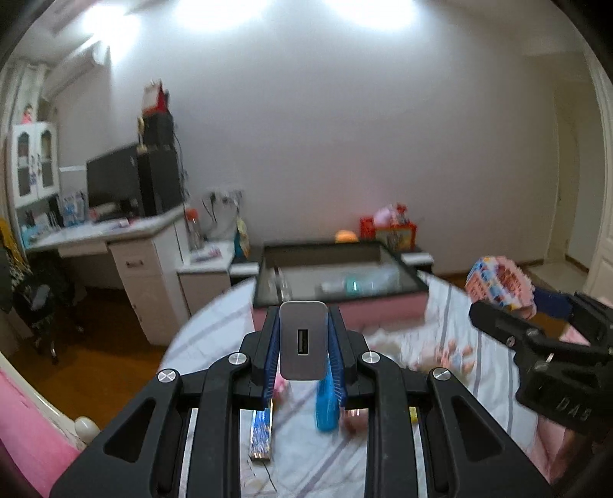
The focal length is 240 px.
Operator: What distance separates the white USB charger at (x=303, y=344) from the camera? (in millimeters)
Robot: Roughly 107 millimeters from the viewpoint.
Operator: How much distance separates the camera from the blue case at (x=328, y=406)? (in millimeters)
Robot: I'd say 201 millimeters.
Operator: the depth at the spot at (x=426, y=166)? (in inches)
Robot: 54.5 inches or so.
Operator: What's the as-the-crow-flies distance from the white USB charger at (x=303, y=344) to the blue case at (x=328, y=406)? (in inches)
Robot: Roughly 5.8 inches.
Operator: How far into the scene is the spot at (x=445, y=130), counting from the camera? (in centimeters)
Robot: Close to 128.2 centimeters.
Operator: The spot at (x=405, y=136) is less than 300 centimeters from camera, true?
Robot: yes
